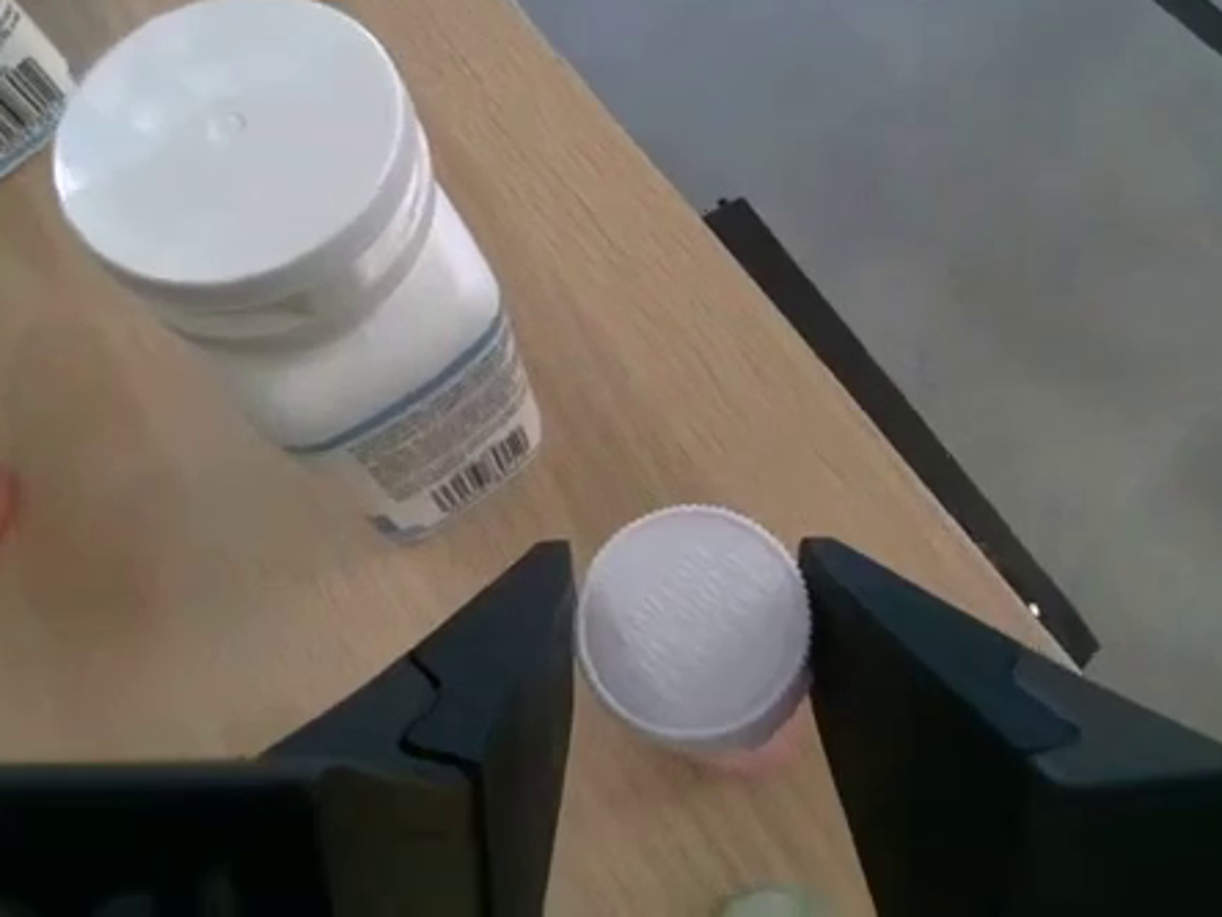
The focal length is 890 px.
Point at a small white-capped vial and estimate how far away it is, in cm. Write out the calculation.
Pixel: (692, 626)
Edges: (693, 505), (693, 755)
Span in the image = 755 - 505 = 250 px
Actual span: about 2.6 cm
Distance from the camera = focal length * actual span / span in the image = 890 * 2.6 / 250 = 9.3 cm
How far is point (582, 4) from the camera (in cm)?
146.5
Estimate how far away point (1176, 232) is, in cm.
128.7
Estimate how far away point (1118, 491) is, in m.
1.15
